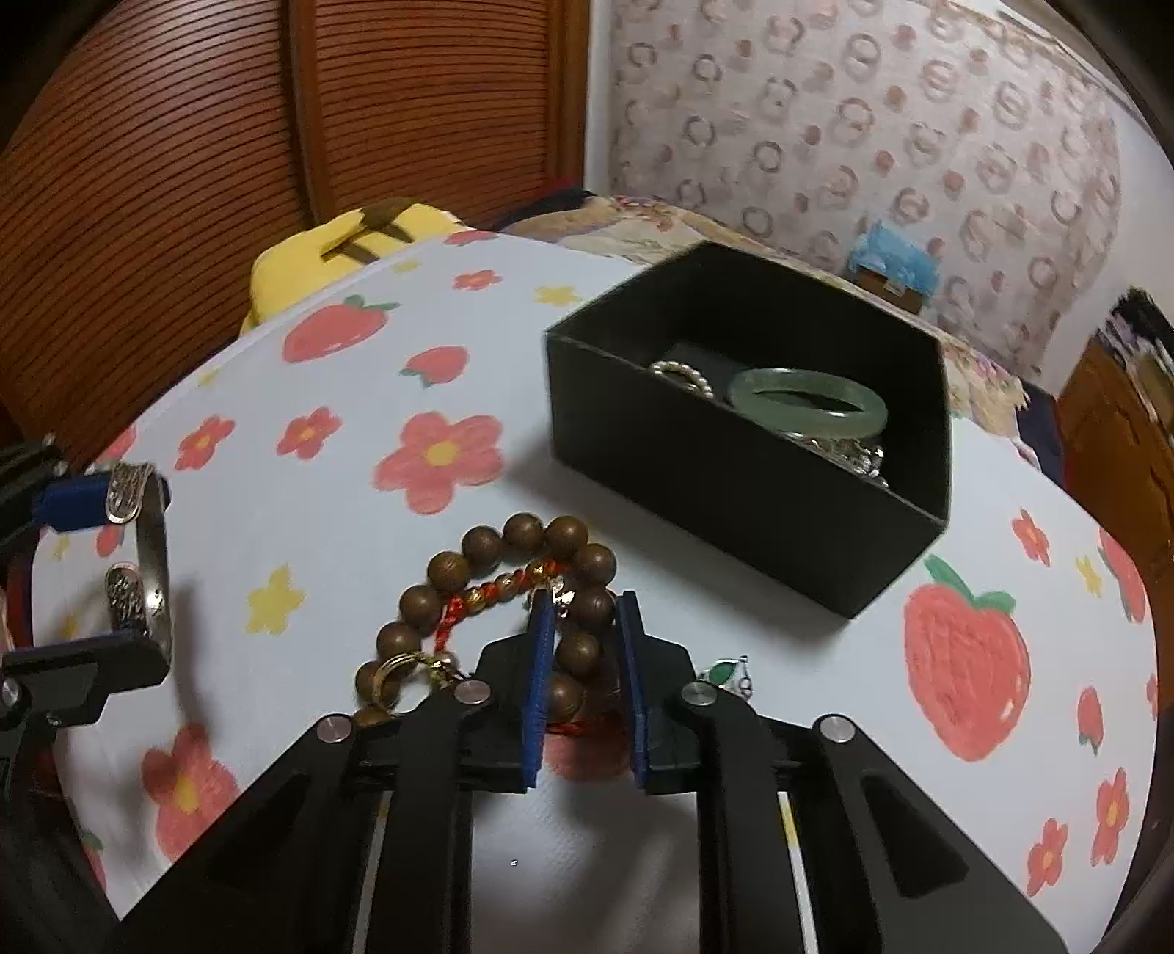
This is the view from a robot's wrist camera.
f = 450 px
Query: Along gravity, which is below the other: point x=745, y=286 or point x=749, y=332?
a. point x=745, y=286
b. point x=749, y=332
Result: b. point x=749, y=332
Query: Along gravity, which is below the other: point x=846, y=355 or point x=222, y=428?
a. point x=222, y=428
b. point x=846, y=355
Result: a. point x=222, y=428
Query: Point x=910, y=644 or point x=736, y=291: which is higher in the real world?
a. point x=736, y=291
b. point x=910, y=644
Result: a. point x=736, y=291
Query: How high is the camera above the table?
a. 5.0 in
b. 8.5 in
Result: a. 5.0 in
